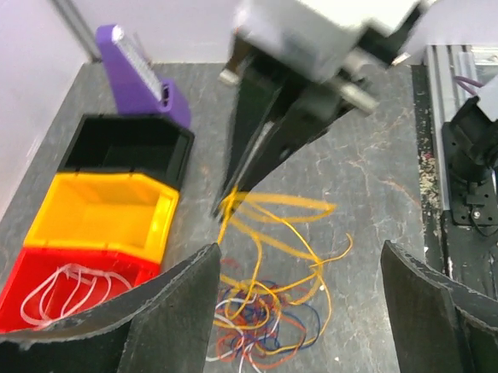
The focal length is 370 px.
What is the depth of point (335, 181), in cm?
61.9
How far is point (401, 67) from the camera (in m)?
0.74
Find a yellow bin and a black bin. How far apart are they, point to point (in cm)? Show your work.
Yellow bin: pixel (107, 211), depth ≈ 61.4 cm
Black bin: pixel (140, 144), depth ≈ 67.1 cm
Difference in the image plane ≈ 12.5 cm
Depth difference = 67.1 − 61.4 = 5.7 cm
Total distance = √(difference in the image plane² + depth difference²) = √(12.5² + 5.7²) = 13.7 cm
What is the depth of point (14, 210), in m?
0.63
